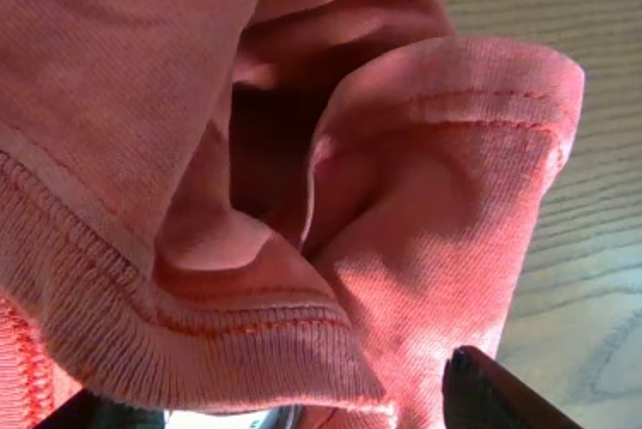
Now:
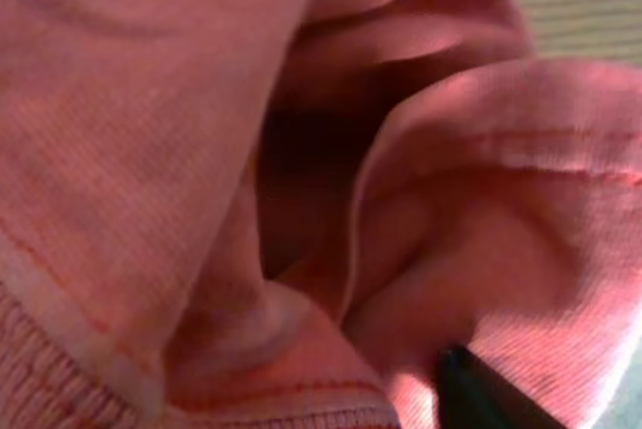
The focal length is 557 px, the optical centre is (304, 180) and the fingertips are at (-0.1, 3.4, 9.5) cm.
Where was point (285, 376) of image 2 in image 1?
[254, 282]
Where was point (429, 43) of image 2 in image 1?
[368, 31]
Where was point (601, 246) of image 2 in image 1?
[491, 176]
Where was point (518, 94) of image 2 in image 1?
[434, 65]
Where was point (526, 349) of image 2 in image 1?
[443, 264]
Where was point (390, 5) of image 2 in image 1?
[335, 2]
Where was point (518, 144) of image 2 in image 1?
[435, 104]
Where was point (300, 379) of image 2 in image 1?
[266, 284]
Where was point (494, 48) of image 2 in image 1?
[420, 33]
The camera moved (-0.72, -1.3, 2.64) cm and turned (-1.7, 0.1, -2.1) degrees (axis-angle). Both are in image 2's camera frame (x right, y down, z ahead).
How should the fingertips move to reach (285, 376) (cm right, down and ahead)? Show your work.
Same point in image 1: (254, 282)
Lens distortion: small
Without the rotation = (254, 282) rotated by (1.7, -0.1, 2.1) degrees = (250, 263)
Disparity in y = 263 - 376 = -113 px
Pixels from centre = 263 - 180 = 83 px
Depth = (focal length * move down - pixels from centre * move ahead) / disparity = (557 * (-1.3) - 83 * 2.64) / (-113) = (-724.1 - 219.12) / (-113) = -943.22 / (-113) = 8.3 cm
Right of the camera = (x - centre x) * depth / focal length = (285 - 304) * 8.3 / 557 = -0.3 cm
Down from the camera = (y - centre y) * depth / focal length = (376 - 180) * 8.3 / 557 = 2.9 cm
From the fingertips = (right, down, depth) - fingertips = (-0.3, 2.9, 8.3) - (-0.1, 3.4, 9.5) = (-0.2, -0.5, -1.2) cm
Between the fingers? yes
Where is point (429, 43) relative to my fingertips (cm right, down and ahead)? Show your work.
Same point in image 1: (368, 31)
Lens distortion: small
Without the rotation = (368, 31) rotated by (1.7, -0.1, 2.1) degrees = (373, 16)
Disparity in x = 373 - 429 = -56 px
Pixels from centre = 373 - 304 = 69 px
Depth = (focal length * move right - pixels from centre * move ahead) / disparity = (557 * (-0.72) - 69 * 2.64) / (-56) = (-401.04 - 182.16) / (-56) = -583.2 / (-56) = 10.4 cm
Right of the camera = (x - centre x) * depth / focal length = (429 - 304) * 10.4 / 557 = 2.3 cm
Down from the camera = (y - centre y) * depth / focal length = (43 - 180) * 10.4 / 557 = -2.6 cm
From the fingertips = (right, down, depth) - fingertips = (2.3, -2.6, 10.4) - (-0.1, 3.4, 9.5) = (2.4, -6.0, 0.9) cm
Between the fingers? no
